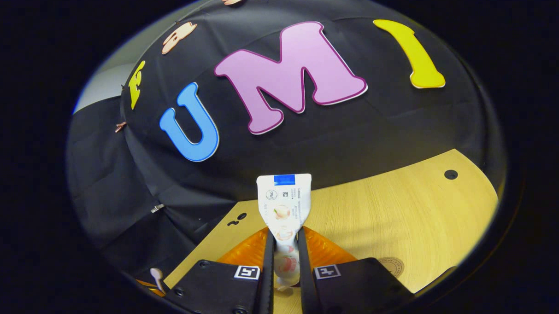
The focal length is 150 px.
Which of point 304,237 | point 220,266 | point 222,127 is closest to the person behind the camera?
point 220,266

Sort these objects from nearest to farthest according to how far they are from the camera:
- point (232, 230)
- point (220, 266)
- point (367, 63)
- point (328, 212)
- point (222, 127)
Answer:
1. point (220, 266)
2. point (367, 63)
3. point (328, 212)
4. point (222, 127)
5. point (232, 230)

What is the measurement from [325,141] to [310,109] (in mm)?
116

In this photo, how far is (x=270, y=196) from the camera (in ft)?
0.403

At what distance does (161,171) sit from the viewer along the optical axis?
60.4 centimetres

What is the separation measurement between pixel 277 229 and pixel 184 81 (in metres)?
0.601

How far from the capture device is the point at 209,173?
61.1 centimetres

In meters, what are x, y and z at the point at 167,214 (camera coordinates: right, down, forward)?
(-0.687, 0.384, 0.648)

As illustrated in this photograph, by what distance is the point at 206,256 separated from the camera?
1.340 feet

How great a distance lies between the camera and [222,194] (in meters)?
0.670

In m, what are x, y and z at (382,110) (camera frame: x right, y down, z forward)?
(0.275, -0.148, 0.311)

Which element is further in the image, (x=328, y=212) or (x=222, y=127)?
(x=222, y=127)

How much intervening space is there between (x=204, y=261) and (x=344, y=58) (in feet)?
1.505

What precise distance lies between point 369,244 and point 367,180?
271 mm

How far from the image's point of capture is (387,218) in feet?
0.851

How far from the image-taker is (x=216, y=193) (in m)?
0.665

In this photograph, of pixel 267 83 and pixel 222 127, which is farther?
pixel 222 127

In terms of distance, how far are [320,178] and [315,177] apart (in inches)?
0.68

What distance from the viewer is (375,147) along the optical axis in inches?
14.98

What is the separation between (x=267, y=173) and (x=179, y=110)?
1.505 feet

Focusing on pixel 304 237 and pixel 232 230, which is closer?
pixel 304 237

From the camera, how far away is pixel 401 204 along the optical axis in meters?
0.267

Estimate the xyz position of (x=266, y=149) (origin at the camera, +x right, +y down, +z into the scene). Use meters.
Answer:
(-0.042, -0.028, 0.481)
